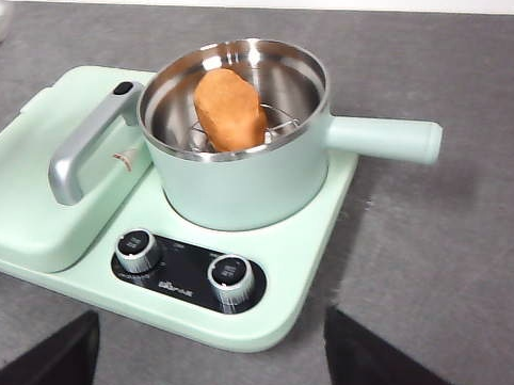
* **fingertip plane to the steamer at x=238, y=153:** 22.7 cm
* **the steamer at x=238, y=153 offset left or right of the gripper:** right 2.0 cm
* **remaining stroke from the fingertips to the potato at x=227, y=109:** 28.5 cm
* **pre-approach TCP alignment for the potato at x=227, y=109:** right 1.5 cm; up 0.8 cm
